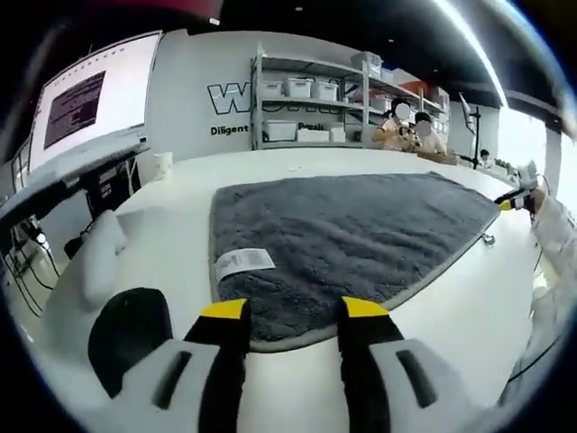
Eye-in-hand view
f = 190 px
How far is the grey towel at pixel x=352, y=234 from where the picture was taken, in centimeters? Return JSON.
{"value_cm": 20.4}

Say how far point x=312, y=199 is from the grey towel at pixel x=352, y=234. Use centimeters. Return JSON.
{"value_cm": 11.0}

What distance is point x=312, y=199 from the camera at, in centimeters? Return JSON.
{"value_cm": 29.8}

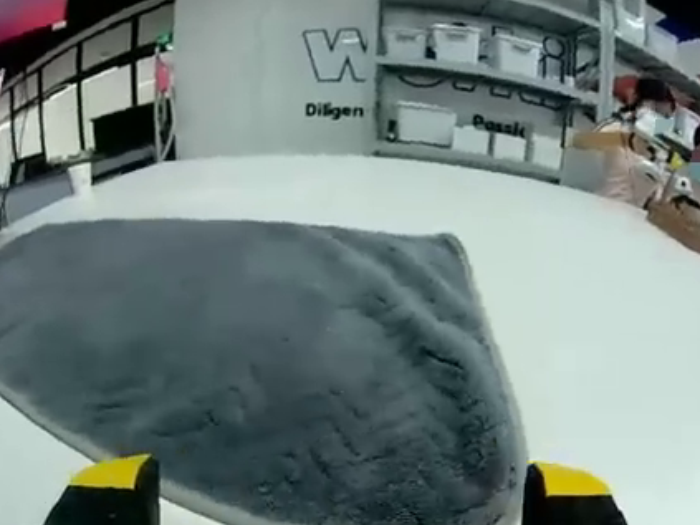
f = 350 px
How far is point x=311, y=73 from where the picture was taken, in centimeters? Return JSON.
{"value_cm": 249.9}

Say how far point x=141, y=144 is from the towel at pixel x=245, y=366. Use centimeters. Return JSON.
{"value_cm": 321.4}

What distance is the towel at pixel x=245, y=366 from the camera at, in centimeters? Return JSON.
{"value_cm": 18.3}

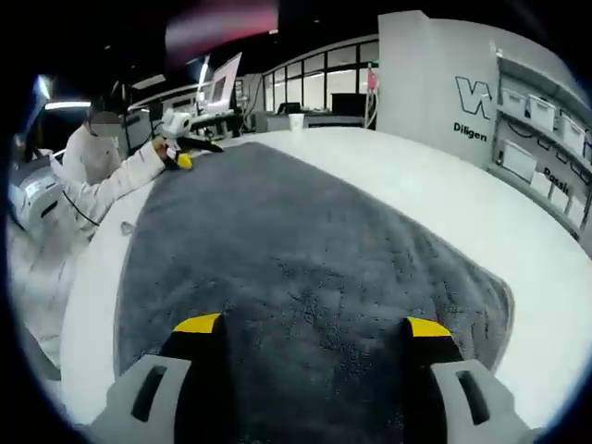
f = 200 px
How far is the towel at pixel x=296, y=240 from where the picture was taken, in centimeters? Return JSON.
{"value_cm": 18.2}

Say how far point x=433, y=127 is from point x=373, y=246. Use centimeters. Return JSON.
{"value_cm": 266.5}

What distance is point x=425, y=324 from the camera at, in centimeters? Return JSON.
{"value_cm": 8.8}

